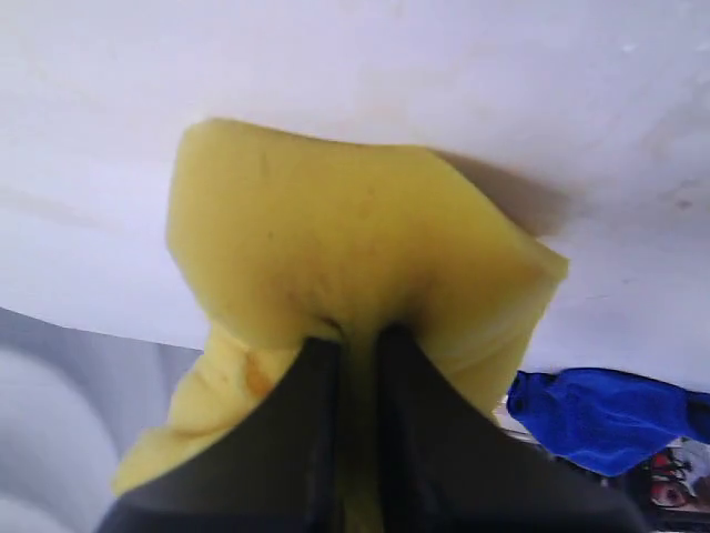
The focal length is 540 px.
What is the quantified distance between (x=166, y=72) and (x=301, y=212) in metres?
0.037

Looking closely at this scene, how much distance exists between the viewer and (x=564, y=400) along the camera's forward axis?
0.376m

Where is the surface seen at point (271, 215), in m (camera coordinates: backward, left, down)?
(-0.115, 0.017, -0.005)

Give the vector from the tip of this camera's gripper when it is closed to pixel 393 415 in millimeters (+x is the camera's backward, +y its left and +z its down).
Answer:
(41, -4, -7)

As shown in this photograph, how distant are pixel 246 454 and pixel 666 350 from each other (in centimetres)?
24.7

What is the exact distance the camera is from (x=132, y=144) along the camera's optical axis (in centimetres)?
14.0

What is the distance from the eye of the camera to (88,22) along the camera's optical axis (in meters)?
0.096

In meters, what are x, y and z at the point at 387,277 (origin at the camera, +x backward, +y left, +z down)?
(-0.112, -0.007, 0.007)

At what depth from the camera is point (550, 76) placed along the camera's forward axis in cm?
8.9

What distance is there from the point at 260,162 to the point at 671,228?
0.330 feet

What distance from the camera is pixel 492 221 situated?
0.384 ft

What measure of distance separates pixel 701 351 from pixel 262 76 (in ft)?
0.793

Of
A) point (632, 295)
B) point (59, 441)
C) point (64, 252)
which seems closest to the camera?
point (632, 295)

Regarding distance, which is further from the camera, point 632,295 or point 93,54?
point 632,295

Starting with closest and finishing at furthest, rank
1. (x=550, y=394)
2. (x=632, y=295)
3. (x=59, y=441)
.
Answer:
(x=632, y=295), (x=550, y=394), (x=59, y=441)

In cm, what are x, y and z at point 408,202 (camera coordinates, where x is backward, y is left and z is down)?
(-11.3, -1.2, -0.8)

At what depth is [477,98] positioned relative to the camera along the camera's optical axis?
97mm

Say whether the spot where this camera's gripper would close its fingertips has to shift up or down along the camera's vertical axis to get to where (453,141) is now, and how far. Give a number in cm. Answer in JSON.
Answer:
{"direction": "up", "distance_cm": 5.2}

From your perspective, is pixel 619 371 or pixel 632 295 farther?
pixel 619 371

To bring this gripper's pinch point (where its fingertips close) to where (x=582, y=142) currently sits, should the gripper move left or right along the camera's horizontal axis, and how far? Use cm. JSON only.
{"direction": "right", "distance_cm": 4.2}

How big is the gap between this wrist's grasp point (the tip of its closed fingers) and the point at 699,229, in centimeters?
9.0

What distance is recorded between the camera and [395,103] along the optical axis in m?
0.103

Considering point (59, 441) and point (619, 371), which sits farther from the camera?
point (59, 441)

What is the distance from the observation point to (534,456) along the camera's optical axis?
0.067 meters

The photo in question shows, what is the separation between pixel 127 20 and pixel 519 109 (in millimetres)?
70

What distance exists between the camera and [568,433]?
38.4 centimetres

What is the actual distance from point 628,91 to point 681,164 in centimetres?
2.8
